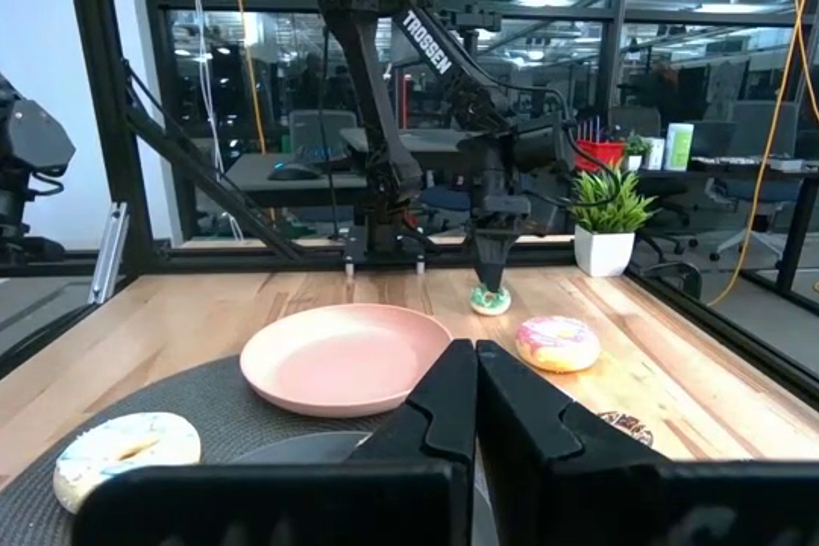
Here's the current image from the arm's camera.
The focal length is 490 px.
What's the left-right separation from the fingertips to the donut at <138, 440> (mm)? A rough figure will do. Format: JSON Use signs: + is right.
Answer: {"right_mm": -208}
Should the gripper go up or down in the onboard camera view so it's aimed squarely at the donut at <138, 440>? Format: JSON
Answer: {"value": "down"}
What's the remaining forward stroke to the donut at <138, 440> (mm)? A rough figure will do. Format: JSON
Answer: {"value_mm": 175}
